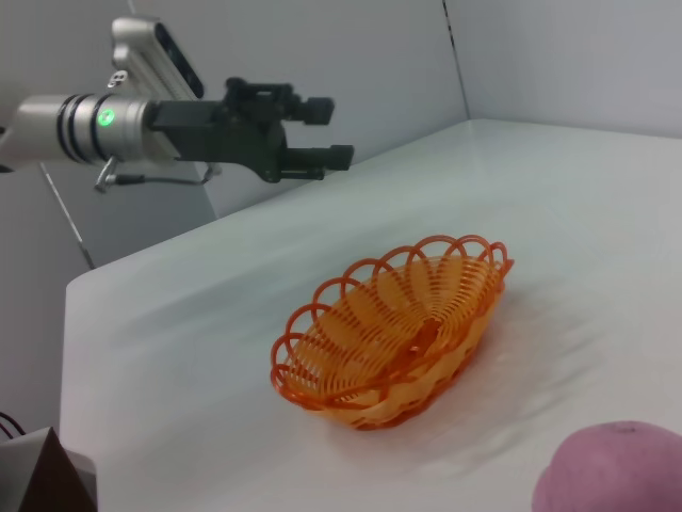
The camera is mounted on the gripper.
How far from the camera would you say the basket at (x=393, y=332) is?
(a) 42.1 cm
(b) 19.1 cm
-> (a) 42.1 cm
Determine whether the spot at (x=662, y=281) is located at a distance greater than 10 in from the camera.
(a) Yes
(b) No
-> (a) Yes
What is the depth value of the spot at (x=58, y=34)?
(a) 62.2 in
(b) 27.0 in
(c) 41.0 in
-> (c) 41.0 in
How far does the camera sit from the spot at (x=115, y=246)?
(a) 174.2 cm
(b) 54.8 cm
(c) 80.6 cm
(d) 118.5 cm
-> (d) 118.5 cm
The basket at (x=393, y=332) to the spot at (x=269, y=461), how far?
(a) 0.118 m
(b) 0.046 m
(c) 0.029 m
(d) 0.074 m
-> (a) 0.118 m
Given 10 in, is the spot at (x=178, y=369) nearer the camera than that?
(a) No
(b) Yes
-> (a) No
